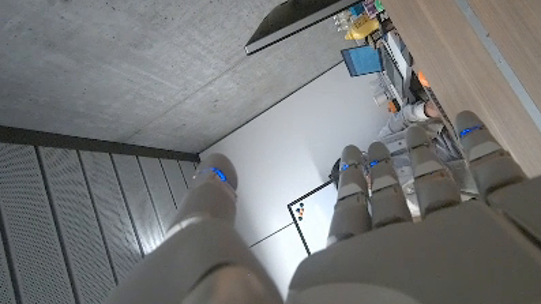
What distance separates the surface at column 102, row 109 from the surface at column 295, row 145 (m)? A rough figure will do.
1.3m.
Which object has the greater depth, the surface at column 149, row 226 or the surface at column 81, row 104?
The surface at column 149, row 226.
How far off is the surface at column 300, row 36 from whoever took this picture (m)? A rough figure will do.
1.8m.
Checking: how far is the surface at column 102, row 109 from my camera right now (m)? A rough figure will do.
1.7m.
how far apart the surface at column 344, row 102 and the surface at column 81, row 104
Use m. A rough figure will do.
1.7m.
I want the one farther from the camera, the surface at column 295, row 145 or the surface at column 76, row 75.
The surface at column 295, row 145.
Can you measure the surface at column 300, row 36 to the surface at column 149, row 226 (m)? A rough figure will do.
1.4m.
